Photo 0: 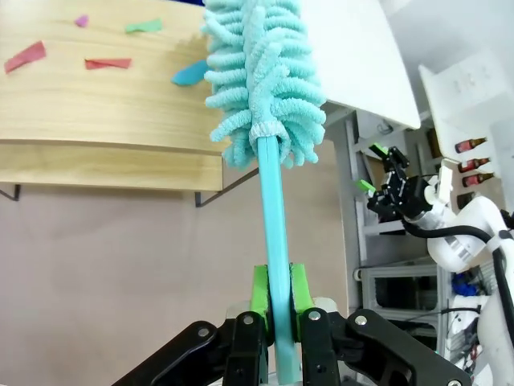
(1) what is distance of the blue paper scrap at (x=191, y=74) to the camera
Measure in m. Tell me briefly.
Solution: Looks like 0.287 m.
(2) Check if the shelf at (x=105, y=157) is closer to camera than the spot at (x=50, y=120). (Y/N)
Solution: N
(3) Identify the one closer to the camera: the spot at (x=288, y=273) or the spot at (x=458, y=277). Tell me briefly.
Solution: The spot at (x=288, y=273) is closer.
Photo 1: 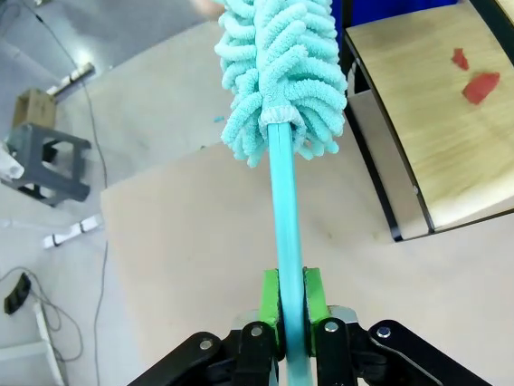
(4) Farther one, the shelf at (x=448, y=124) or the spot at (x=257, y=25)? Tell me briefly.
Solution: My answer is the shelf at (x=448, y=124).
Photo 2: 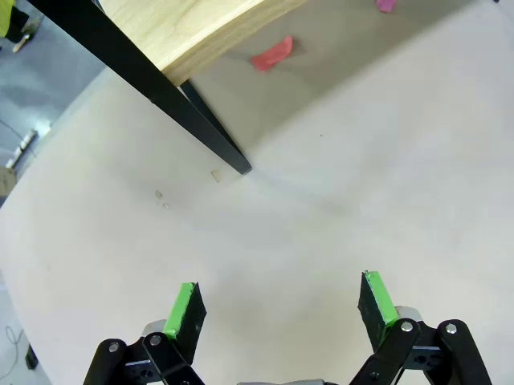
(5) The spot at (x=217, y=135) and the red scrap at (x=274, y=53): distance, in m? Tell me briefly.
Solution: Best guess: 0.153 m.
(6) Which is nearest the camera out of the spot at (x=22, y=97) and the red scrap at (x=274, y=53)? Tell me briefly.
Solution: the red scrap at (x=274, y=53)
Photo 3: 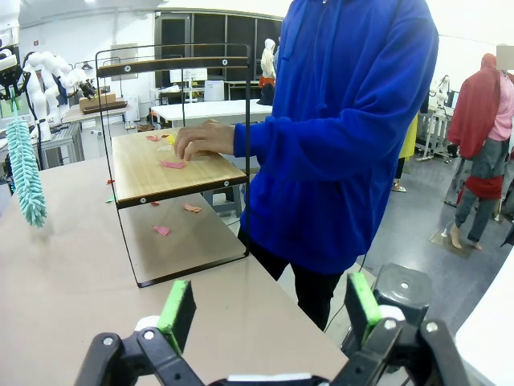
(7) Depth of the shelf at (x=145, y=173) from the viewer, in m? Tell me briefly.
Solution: I'd estimate 0.458 m.
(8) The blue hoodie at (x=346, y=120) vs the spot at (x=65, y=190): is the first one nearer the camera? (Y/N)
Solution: Y
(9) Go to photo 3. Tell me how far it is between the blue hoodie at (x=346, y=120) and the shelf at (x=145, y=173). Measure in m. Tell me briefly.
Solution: Approximately 0.333 m.
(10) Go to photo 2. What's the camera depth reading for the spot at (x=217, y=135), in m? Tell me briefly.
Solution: That's 0.163 m.
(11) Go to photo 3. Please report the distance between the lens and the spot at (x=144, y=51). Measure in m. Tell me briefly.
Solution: I'd estimate 5.536 m.
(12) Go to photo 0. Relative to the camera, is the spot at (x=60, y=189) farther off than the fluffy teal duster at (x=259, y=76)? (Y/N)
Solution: Y
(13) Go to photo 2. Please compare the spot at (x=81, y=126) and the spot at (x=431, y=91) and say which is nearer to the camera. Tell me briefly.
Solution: The spot at (x=431, y=91).
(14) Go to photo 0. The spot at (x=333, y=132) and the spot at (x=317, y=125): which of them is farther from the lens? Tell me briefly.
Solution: The farther one is the spot at (x=333, y=132).
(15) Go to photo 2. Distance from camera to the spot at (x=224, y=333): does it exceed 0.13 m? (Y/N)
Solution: Y
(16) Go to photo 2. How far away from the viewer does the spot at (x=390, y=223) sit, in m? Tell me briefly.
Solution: 0.227 m or so.
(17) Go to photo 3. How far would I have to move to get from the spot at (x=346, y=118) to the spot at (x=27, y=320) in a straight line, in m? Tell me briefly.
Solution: roughly 0.607 m
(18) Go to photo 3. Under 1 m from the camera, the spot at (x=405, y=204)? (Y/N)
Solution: N
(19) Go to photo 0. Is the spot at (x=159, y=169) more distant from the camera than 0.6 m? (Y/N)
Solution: N
